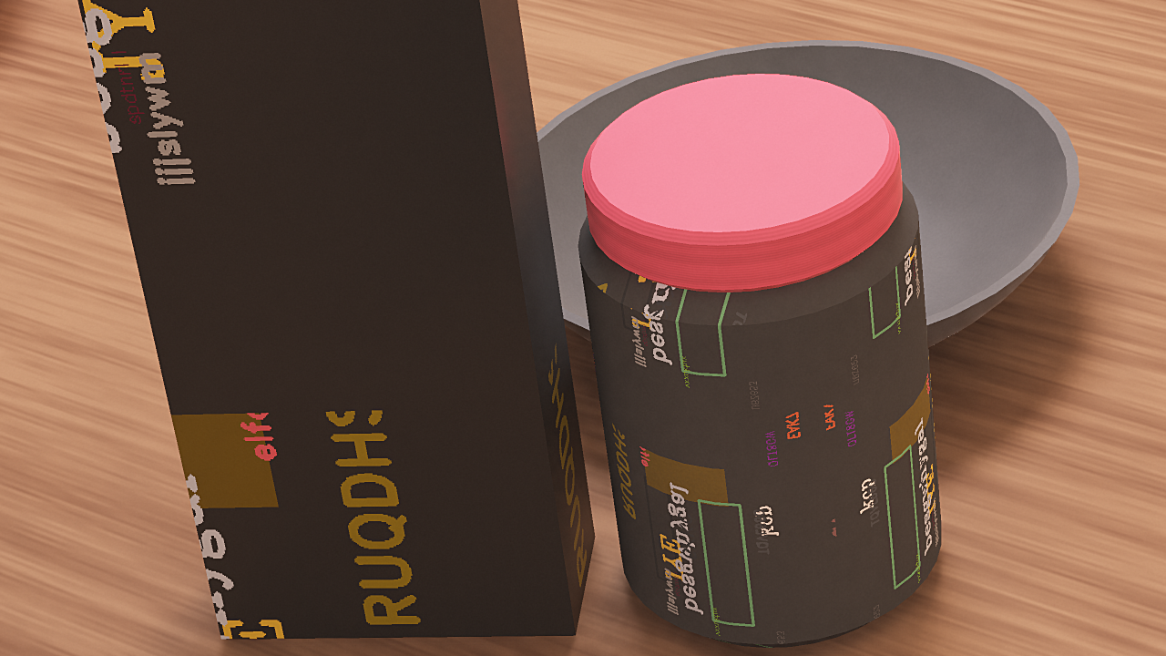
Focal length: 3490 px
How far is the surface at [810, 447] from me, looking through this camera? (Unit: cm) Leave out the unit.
74.4

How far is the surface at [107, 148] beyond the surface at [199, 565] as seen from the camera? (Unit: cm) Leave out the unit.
17.0

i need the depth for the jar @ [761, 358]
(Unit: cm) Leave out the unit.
73.0

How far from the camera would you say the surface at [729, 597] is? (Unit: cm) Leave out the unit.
76.8

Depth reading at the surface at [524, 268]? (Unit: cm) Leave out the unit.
74.1

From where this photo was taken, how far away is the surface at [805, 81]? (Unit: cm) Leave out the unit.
76.5

